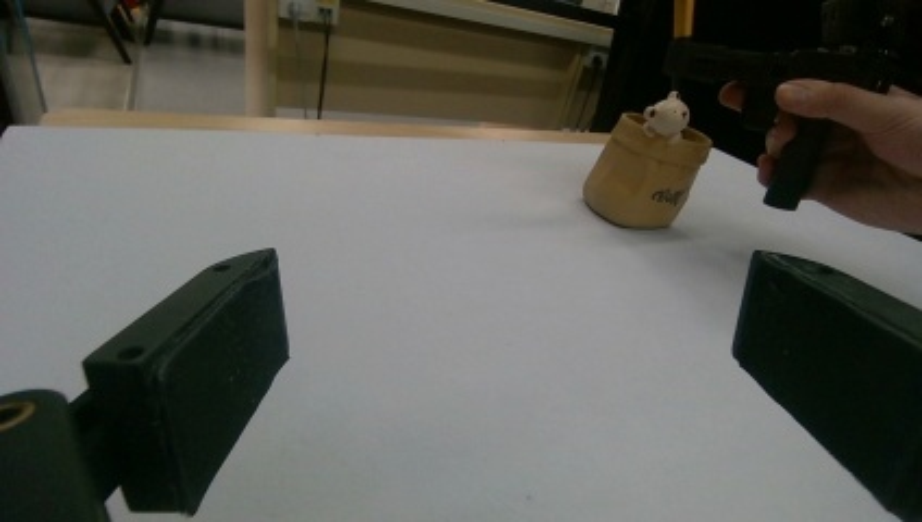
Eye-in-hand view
(1) need width of the pot
Answer in cm.
Solution: 8 cm, roughly.
(2) How far off is the pot from whoever took this picture? Answer in cm.
Solution: I'd say 36 cm.
